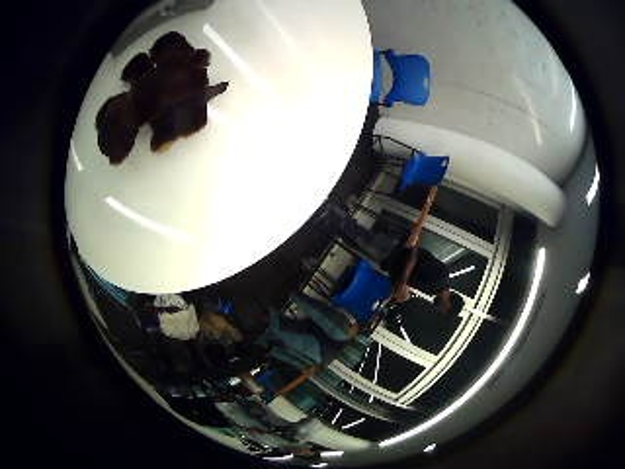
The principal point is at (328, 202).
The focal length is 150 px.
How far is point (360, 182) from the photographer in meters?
2.418

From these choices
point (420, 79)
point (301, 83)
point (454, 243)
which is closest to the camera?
point (301, 83)

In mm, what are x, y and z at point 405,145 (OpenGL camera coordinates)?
(926, 671, -1699)

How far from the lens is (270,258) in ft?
4.674

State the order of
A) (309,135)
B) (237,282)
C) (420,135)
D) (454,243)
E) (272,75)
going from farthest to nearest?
(454,243), (420,135), (237,282), (309,135), (272,75)

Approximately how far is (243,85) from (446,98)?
1.971 meters

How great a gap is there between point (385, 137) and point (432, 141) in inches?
25.79

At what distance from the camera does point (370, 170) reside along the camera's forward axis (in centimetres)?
256.1

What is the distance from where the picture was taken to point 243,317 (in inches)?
52.95

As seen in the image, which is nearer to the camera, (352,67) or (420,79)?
(352,67)

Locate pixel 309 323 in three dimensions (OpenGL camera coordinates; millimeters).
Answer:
(-220, -1211, -1148)

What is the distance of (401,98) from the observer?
1.024 metres

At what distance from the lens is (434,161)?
133.2cm

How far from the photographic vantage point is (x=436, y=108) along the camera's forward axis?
136.5cm

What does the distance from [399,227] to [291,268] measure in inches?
77.55

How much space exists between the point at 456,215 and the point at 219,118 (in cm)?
372.7

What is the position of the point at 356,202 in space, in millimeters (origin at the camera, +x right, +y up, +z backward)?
(421, -64, -2552)

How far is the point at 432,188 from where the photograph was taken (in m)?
1.819

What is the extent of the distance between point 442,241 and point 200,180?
304.9 centimetres

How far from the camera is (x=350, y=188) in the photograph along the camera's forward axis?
2.230 meters

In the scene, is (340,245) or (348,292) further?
(340,245)

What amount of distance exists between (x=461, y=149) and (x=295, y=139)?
2119mm
